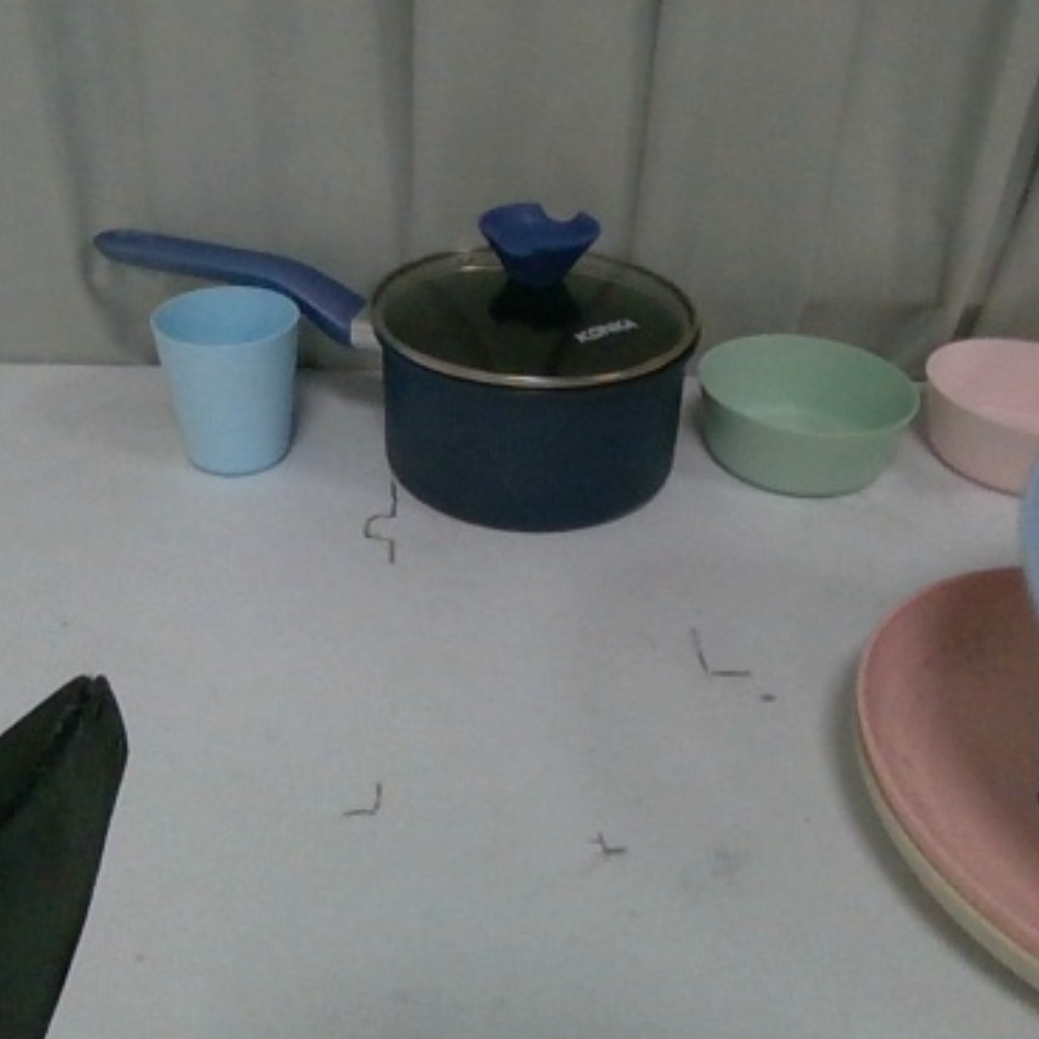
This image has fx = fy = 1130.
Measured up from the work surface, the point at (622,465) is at 1.5 inches.
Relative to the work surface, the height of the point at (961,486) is 0.0 inches.
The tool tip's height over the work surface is 10.1 inches.
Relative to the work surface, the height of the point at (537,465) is 1.8 inches.
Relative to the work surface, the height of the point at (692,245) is 4.0 inches.
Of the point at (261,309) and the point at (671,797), the point at (261,309) is higher.
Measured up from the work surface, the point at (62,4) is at 9.2 inches.
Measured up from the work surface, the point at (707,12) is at 9.2 inches.
